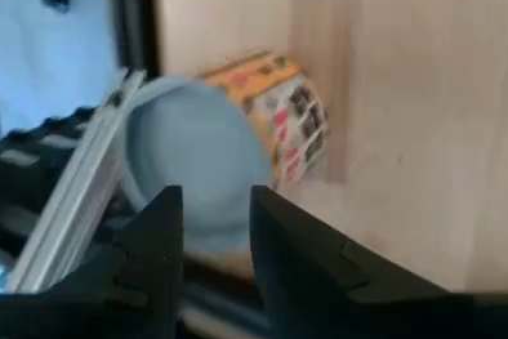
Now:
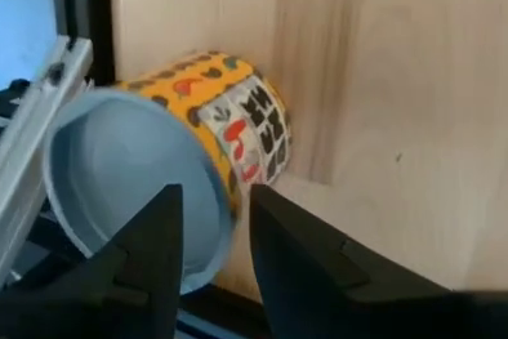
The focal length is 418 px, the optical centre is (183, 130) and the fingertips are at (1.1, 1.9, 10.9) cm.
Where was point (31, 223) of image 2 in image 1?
[96, 225]
